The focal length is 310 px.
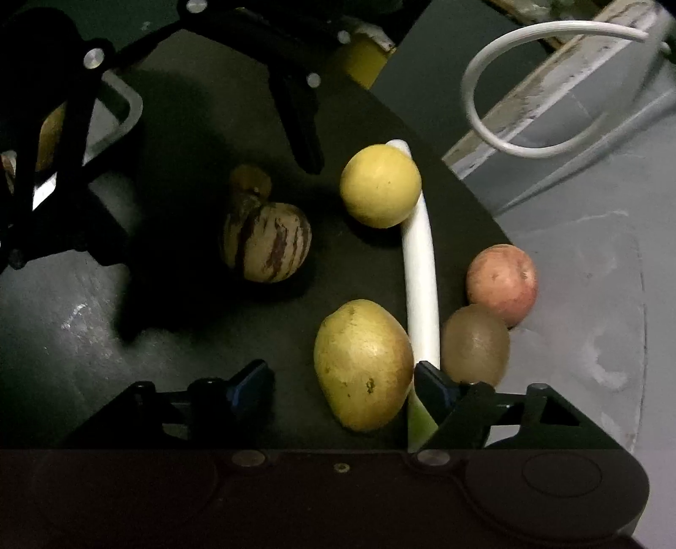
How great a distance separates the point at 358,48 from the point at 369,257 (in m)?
1.467

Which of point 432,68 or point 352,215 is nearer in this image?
point 352,215

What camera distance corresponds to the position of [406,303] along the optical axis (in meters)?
0.226

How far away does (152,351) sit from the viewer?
0.496ft

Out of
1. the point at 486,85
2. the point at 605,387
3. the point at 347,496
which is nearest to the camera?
the point at 347,496

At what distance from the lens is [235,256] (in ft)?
0.496

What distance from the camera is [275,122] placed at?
0.755 ft

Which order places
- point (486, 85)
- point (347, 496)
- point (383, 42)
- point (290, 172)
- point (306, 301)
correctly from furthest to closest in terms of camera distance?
point (383, 42)
point (486, 85)
point (290, 172)
point (306, 301)
point (347, 496)

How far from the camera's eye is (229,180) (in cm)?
18.6

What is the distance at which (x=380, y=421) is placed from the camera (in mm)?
153

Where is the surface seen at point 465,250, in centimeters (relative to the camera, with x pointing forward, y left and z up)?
(27.2, -11.4, 3.7)

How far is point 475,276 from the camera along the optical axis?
23.2 centimetres

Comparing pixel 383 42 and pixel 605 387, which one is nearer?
pixel 605 387

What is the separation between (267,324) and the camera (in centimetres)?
18.3

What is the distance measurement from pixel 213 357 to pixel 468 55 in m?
0.932

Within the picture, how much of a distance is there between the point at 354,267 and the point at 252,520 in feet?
0.620

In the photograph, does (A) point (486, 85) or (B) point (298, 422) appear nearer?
(B) point (298, 422)

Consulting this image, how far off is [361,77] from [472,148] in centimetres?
111.4

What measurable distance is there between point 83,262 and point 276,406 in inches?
5.79

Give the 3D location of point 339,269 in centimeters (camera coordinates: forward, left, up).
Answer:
(21.3, 0.1, 1.5)

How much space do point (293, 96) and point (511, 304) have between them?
0.664 ft

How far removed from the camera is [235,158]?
20.6cm

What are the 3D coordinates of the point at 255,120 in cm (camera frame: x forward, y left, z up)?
(22.3, 6.9, 13.8)
